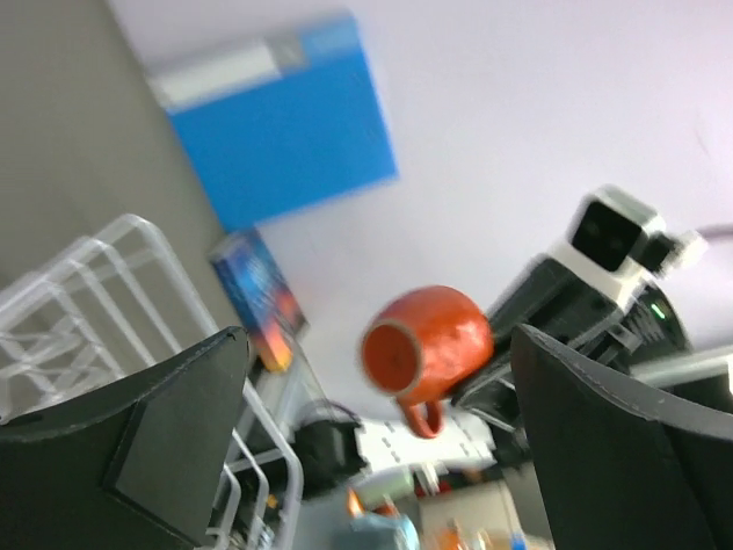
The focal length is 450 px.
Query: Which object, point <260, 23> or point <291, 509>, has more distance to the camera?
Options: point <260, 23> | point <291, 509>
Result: point <260, 23>
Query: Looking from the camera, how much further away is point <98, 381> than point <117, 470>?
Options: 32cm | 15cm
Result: 32cm
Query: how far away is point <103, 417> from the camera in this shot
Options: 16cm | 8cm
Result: 8cm
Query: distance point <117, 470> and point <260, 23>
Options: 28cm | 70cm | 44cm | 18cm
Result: 70cm
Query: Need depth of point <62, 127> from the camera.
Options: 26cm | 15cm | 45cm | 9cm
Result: 45cm
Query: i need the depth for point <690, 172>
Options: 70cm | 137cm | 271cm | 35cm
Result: 70cm
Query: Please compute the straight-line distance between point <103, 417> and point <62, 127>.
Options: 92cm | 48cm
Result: 48cm
